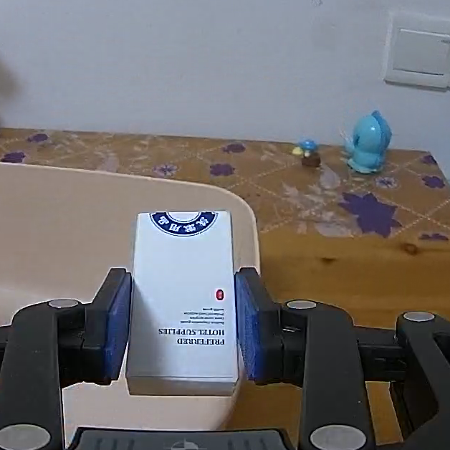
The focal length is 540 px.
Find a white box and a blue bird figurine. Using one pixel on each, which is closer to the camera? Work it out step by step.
White box: pixel (183, 301), depth ≈ 13.6 cm
Blue bird figurine: pixel (367, 147), depth ≈ 59.1 cm
Comparison: 13.6 < 59.1
Closer to the camera: white box
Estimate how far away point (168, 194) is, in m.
0.357
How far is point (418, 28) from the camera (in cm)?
59.5
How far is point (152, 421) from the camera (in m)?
0.278
